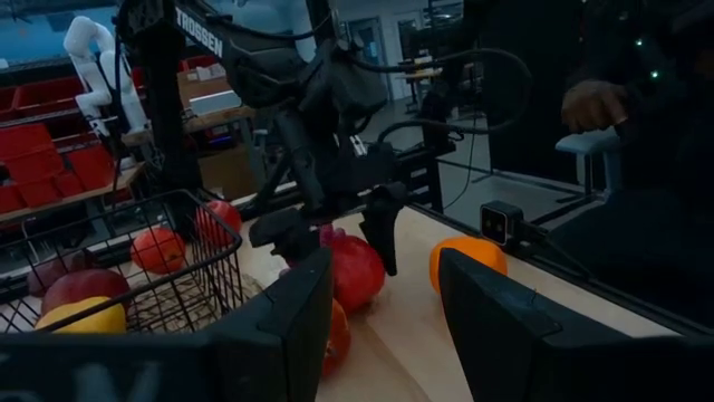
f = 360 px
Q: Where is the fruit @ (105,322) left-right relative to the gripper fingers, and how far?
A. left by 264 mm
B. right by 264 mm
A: A. left by 264 mm
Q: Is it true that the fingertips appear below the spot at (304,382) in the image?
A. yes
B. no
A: B. no
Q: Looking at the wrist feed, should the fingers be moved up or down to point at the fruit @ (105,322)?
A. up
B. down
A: B. down
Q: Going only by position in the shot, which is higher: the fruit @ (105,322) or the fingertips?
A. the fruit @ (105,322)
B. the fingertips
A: B. the fingertips
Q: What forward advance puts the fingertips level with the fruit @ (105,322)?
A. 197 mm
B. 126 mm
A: A. 197 mm
